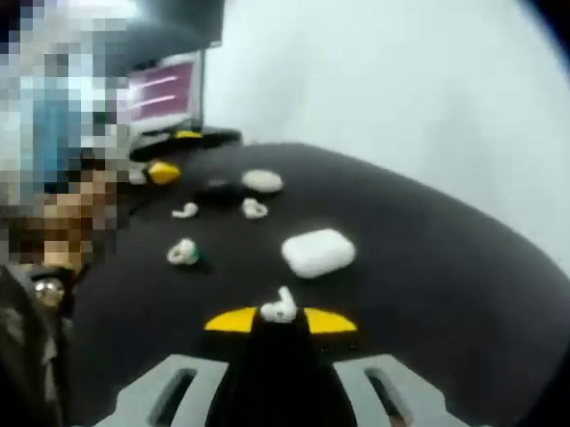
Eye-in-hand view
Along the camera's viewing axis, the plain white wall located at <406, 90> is 43.4 cm out.
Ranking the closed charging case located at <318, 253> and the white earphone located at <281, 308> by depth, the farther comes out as the closed charging case.
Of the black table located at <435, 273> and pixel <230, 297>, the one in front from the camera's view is pixel <230, 297>.
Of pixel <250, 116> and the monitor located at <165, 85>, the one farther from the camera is pixel <250, 116>.
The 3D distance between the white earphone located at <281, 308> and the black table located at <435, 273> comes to 16.0 cm.
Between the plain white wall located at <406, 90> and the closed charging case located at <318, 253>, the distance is 57.7 cm.
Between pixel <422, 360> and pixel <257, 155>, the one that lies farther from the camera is pixel <257, 155>.
